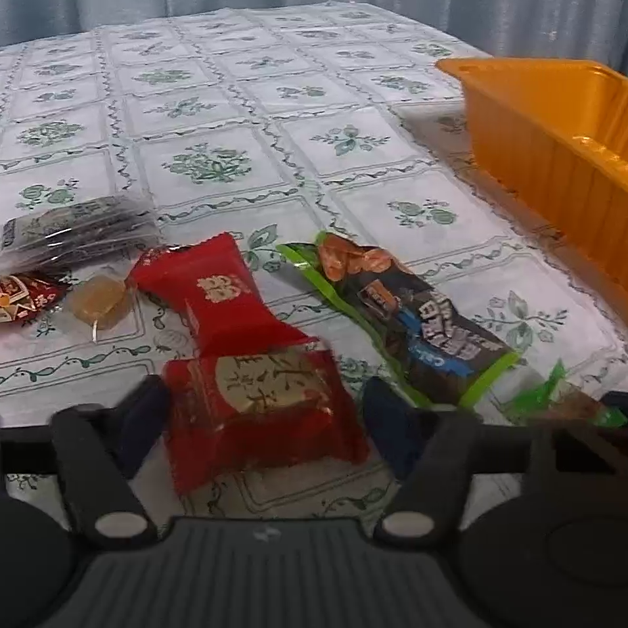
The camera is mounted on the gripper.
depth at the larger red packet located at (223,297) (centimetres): 18
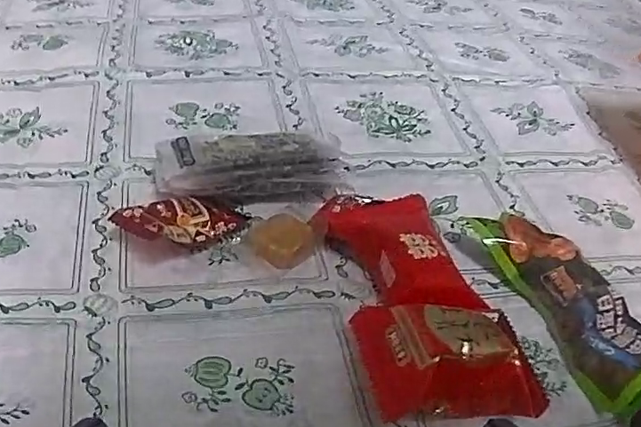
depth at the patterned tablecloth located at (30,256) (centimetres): 26
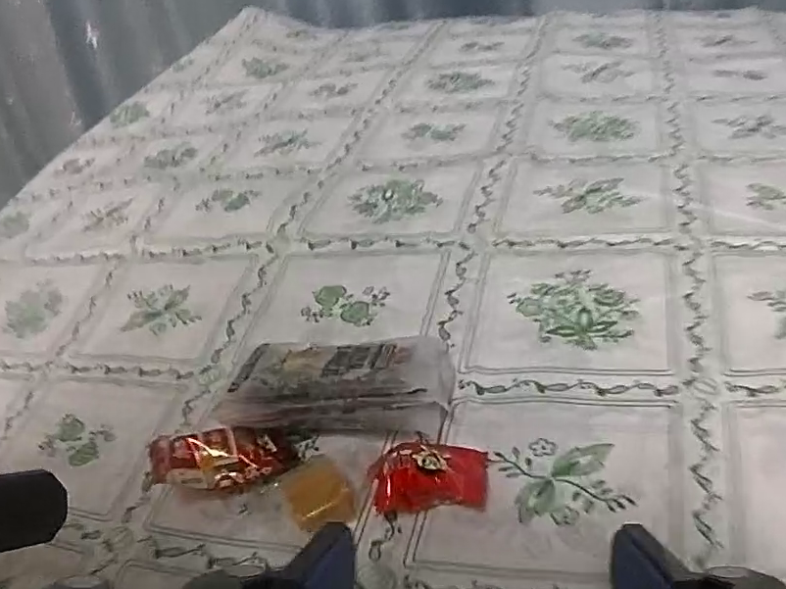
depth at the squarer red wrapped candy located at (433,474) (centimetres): 23
